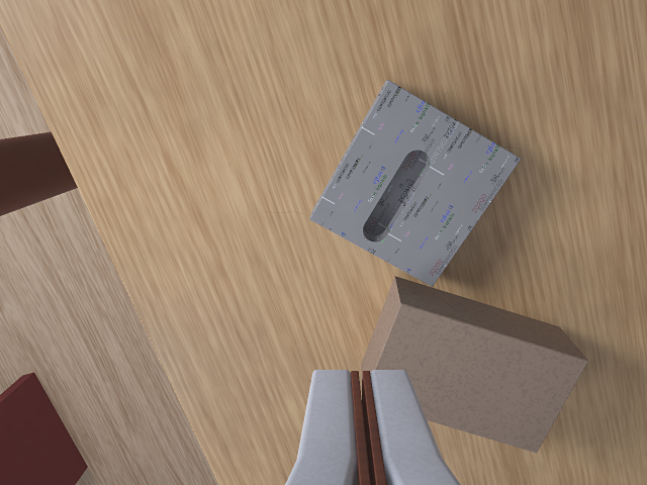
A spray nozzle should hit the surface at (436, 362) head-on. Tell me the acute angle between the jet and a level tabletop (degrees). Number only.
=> 90
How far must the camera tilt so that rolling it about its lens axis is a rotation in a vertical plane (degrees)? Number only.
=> 72
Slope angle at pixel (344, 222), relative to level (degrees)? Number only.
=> 0
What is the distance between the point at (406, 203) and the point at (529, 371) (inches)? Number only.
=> 6
